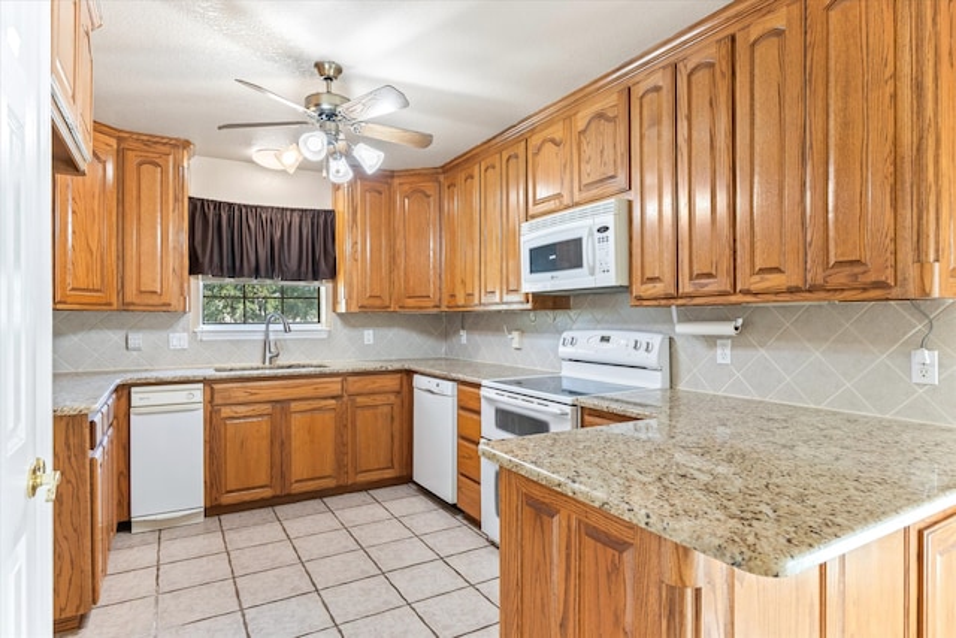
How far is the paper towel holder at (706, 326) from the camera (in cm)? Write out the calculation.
Edges: (670, 317), (741, 329)
Actual span: about 32.2 cm
Apparent span = sqrt((741 - 670)^2 + (329 - 317)^2) = 72 px
Focal length: about 520 px
Depth = focal length * actual span / apparent span = 520 * 32.2 / 72 = 232.6 cm
